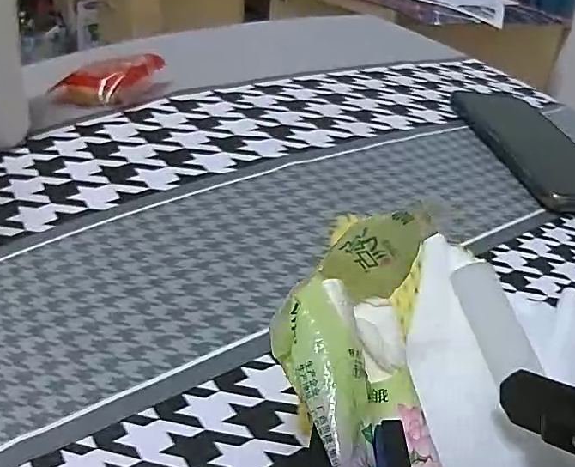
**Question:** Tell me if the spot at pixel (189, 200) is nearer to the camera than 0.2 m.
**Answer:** No.

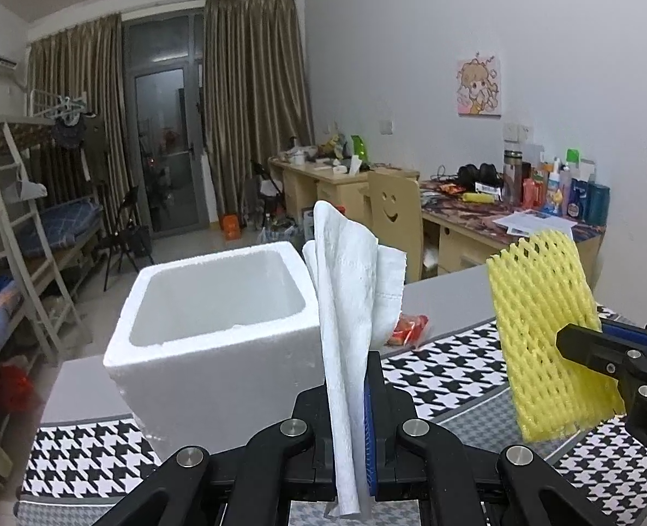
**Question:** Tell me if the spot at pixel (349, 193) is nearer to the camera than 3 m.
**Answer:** Yes.

